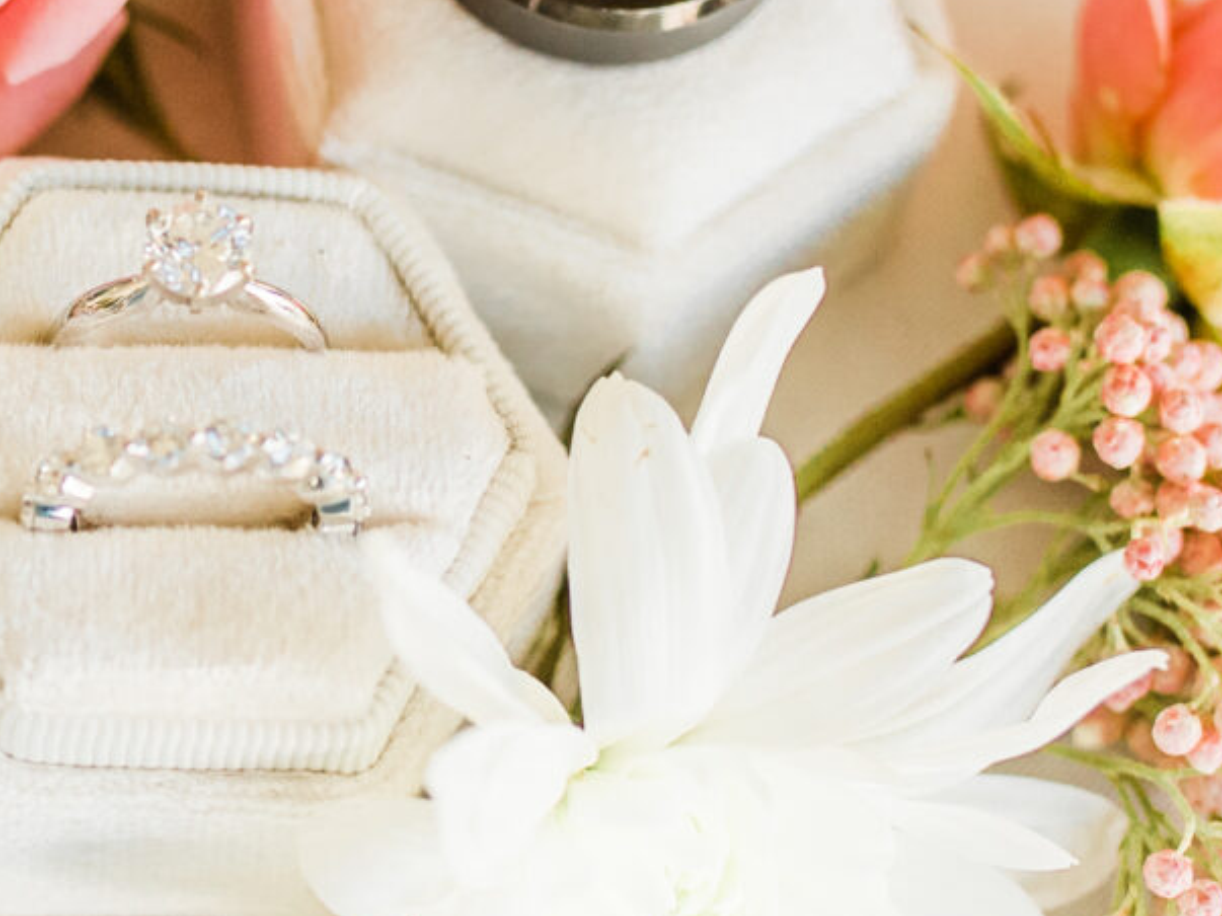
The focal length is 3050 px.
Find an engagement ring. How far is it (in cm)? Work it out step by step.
Location: (191, 276)
Edge pixels: (65, 313), (304, 304)
Span in the image = sqrt((304 - 65)^2 + (313 - 304)^2) = 239 px
Physical span: about 1.4 cm
Distance from the camera = focal length * physical span / span in the image = 3050 * 1.4 / 239 = 17.9 cm
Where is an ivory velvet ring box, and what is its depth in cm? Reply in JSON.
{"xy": [181, 572], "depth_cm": 16.8}
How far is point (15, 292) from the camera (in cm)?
18.0
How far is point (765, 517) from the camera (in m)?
0.161
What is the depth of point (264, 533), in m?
0.170
